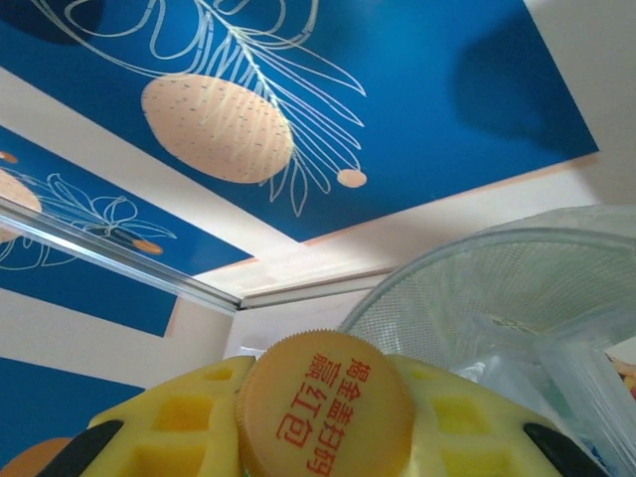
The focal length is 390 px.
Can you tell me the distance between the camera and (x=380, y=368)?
0.224ft

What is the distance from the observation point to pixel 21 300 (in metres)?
0.696

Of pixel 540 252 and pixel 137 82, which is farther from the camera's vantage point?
pixel 137 82

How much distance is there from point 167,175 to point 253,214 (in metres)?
0.131

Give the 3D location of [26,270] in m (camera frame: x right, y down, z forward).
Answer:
(-0.532, 0.059, 0.709)

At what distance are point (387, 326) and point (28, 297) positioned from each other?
28.36 inches

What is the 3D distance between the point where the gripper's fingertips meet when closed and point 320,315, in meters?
0.641

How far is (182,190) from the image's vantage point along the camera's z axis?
557mm

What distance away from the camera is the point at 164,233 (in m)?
0.703

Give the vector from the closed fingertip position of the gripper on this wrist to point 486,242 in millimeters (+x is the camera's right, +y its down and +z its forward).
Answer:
(96, -31, 129)

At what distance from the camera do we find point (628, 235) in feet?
0.557

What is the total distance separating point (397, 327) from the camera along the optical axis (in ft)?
0.891

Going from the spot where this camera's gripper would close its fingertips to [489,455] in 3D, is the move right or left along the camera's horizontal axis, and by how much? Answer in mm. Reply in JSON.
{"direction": "right", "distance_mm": 23}

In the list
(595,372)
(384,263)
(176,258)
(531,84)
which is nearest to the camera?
(595,372)

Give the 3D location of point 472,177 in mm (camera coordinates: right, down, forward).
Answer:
(168, -66, 418)

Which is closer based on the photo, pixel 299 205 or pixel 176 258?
pixel 299 205

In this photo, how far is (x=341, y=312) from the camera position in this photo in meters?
0.689

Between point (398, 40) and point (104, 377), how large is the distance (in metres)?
0.794

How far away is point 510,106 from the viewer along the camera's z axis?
1.074ft

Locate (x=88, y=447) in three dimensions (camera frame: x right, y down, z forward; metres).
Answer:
(-0.033, 0.031, 0.057)

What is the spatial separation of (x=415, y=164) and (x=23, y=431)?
77.0 cm

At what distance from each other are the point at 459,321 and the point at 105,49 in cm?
38.0

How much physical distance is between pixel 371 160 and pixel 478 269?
22.0 centimetres

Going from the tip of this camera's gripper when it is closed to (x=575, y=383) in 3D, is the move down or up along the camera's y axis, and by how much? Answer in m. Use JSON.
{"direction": "down", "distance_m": 0.035}

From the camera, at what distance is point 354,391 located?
6.5 cm

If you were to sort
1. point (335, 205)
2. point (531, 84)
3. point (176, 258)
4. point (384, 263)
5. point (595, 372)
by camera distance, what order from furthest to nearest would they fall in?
point (176, 258) > point (384, 263) > point (335, 205) > point (531, 84) > point (595, 372)

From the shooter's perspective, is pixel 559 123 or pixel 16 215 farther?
pixel 16 215
